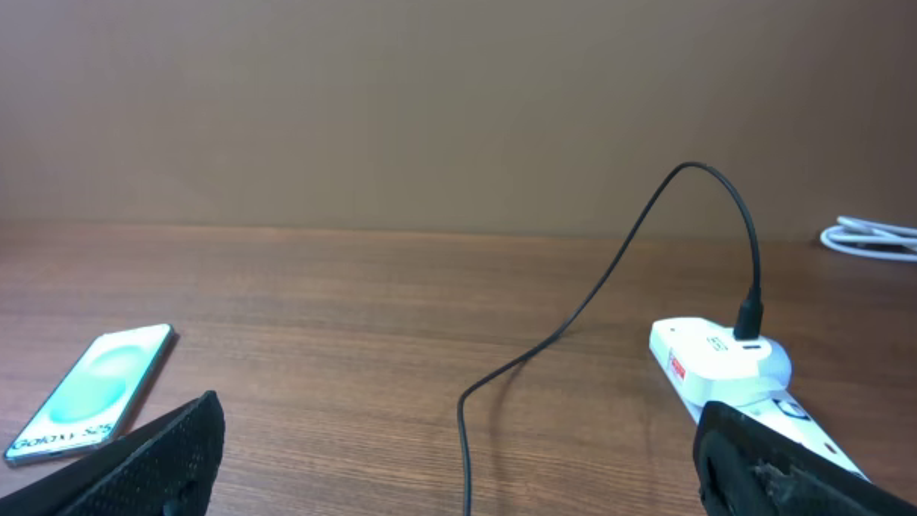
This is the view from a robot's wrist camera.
Query: What is the fingertip distance to the phone?
(1) 52 millimetres
(2) 198 millimetres
(3) 389 millimetres
(4) 101 millimetres
Result: 3
